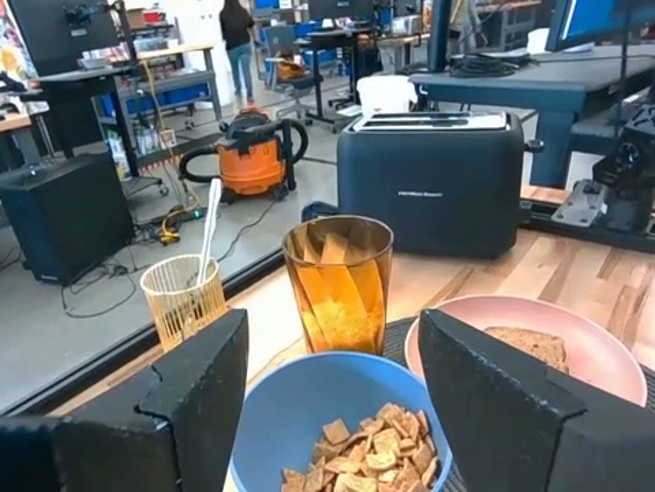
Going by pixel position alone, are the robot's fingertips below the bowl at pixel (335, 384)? no
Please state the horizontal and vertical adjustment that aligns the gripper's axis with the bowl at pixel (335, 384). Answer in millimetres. 23 mm right, 175 mm down
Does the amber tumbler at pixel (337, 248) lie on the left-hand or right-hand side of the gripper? right
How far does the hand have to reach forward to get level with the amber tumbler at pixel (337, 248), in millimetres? about 283 mm
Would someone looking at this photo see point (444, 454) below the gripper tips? yes
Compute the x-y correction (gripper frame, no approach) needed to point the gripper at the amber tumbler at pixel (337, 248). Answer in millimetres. 28 mm right, 80 mm down
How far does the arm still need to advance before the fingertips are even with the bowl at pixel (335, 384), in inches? about 8.3 in
